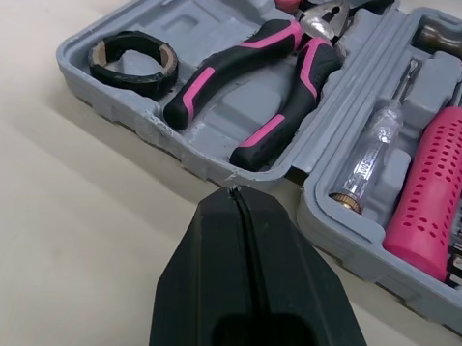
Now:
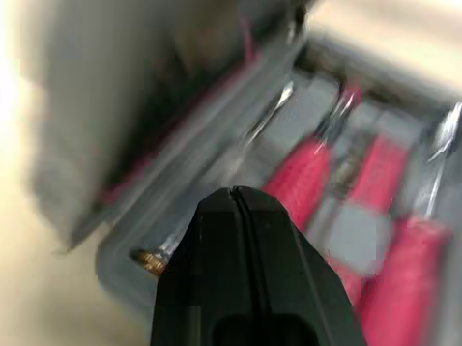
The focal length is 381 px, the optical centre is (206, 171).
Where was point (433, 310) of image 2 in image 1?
out of view
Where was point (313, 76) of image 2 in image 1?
[436, 51]
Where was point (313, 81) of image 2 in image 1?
[437, 56]
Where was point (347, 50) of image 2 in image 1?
out of view
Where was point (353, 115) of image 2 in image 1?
out of view
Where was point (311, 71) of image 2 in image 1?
[433, 46]
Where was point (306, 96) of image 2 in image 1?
[434, 68]
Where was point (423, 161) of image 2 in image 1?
out of view
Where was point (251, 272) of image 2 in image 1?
on the gripper
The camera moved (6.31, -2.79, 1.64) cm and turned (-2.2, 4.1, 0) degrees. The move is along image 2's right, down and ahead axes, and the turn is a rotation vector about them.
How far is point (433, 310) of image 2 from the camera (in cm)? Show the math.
Match in image 1: out of view, so can't triangulate
Estimated depth ≈ 15.0 cm
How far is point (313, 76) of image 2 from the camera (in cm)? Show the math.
Match in image 1: (436, 51)
Lens distortion: small
Without the rotation = (436, 51) rotated by (2.2, -4.1, 0) degrees = (403, 40)
Parallax in x = 403 - 313 = 90 px
Pixels from centre = 403 - 206 = 197 px
Depth = (focal length × move right - pixels from centre × move ahead) / parallax = (381 × 6.31 - 197 × 1.64) / 90 = (2404.11 - 323.08) / 90 = 2081.03 / 90 = 23.1 cm
